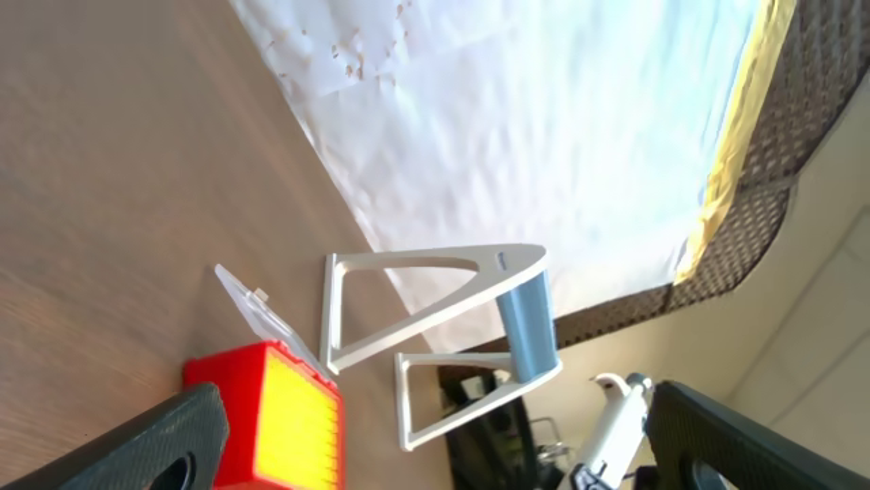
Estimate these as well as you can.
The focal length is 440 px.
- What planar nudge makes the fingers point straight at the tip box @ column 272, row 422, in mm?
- 101 millimeters to the left; 141 millimeters down
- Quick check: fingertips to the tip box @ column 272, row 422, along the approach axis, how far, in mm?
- approx. 115 millimeters
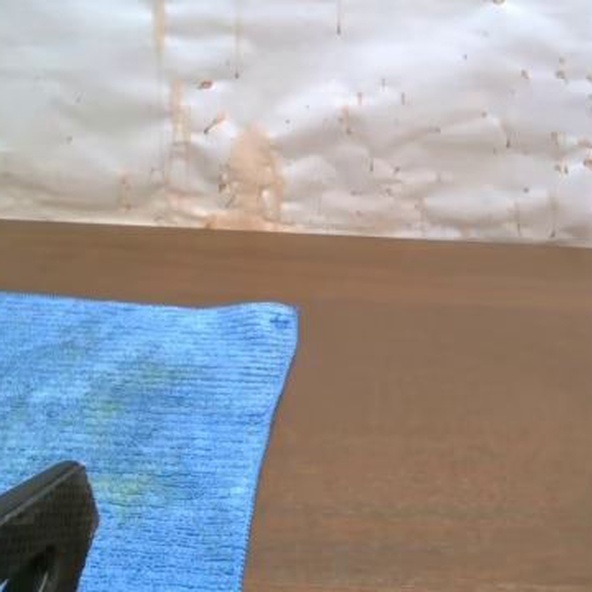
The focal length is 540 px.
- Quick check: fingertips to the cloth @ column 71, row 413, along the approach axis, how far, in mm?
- approx. 198 millimeters
